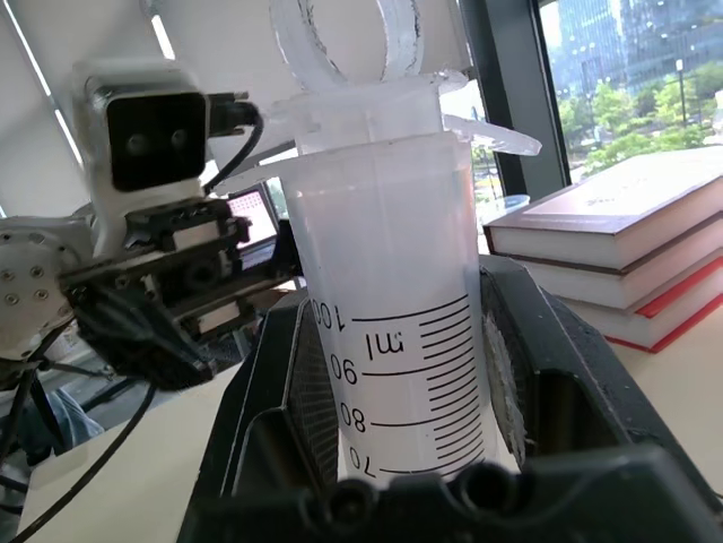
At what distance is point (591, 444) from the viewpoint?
65 millimetres

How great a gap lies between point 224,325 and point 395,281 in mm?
127

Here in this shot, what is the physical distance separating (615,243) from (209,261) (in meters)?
0.278

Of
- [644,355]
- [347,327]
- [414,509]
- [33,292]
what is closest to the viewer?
[414,509]

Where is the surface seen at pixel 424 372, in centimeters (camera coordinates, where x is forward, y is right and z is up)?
(7.9, 1.2, -1.8)

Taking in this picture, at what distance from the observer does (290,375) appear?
68 millimetres

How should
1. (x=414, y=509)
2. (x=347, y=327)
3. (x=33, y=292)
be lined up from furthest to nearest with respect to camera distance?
(x=33, y=292) > (x=347, y=327) > (x=414, y=509)

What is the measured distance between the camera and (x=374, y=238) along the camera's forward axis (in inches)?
2.87

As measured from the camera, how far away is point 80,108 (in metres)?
0.161

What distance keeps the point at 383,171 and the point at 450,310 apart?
0.027m

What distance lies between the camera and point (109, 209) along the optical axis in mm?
169

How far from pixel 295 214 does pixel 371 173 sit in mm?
17

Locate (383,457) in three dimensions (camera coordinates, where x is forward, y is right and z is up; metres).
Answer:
(0.085, 0.005, -0.036)

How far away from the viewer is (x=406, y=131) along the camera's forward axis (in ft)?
0.241

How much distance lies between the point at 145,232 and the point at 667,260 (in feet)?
1.146

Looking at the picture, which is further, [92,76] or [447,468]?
[92,76]

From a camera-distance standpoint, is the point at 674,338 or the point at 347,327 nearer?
the point at 347,327

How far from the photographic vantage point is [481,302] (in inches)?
3.33

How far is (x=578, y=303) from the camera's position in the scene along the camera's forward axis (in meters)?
0.375

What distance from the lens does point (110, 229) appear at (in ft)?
0.564

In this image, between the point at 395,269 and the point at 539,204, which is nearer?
the point at 395,269

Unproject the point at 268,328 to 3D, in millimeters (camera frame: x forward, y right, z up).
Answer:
(82, -16, -11)
